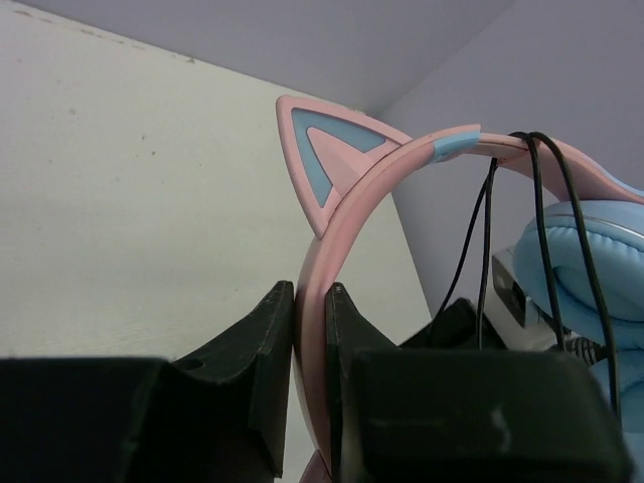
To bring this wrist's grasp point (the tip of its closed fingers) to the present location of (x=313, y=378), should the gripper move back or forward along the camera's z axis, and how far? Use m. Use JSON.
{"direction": "back", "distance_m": 0.022}

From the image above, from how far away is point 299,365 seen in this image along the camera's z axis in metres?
0.129

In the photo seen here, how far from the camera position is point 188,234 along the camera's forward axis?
0.548 meters

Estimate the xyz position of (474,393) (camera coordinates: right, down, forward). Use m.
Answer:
(0.012, 0.012, 0.032)

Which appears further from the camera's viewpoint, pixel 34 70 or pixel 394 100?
pixel 394 100

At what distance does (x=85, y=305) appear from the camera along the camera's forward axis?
0.435 m

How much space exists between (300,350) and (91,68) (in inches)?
23.61

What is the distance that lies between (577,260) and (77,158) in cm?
54.1

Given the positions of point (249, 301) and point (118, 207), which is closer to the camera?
point (118, 207)

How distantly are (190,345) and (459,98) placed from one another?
2.387 feet

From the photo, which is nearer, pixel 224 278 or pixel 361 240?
pixel 224 278

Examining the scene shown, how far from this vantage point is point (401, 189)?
0.950m

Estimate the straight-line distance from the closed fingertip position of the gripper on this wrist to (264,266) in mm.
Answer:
470

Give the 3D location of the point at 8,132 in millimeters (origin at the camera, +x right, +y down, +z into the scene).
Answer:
(-367, -133, 451)

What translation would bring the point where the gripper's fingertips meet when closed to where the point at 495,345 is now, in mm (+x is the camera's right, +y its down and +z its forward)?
(120, 50, 112)

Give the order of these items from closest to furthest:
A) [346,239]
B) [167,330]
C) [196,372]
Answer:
[196,372]
[346,239]
[167,330]

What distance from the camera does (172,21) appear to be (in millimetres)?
604

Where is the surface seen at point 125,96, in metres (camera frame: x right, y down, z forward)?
(-0.290, -0.219, 0.565)

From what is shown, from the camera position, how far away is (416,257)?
3.011ft

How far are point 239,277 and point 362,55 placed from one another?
0.518m

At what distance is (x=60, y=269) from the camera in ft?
1.421

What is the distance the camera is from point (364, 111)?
0.971 m

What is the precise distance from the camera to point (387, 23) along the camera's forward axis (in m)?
0.724

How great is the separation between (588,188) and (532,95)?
2.193ft

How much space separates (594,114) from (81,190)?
0.794 m

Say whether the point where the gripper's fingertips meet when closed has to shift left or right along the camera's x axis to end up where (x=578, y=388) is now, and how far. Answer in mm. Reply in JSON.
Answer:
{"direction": "right", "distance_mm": 27}

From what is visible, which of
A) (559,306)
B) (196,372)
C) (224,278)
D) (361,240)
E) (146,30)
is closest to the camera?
(196,372)
